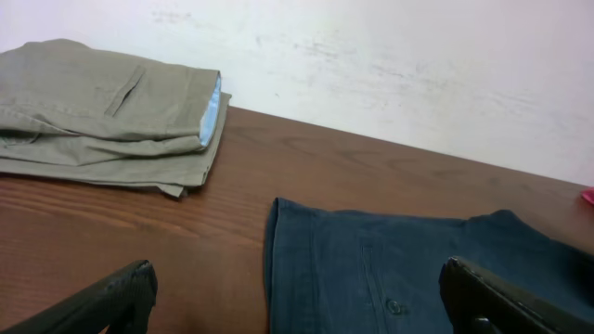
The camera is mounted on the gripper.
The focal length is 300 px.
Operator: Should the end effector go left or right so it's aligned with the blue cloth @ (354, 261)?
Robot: right
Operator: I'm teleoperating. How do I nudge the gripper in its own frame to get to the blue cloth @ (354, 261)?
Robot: 2.4 inches right, 6.5 inches down and 7.2 inches forward
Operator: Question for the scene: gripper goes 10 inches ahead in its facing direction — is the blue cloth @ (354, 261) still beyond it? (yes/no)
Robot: no
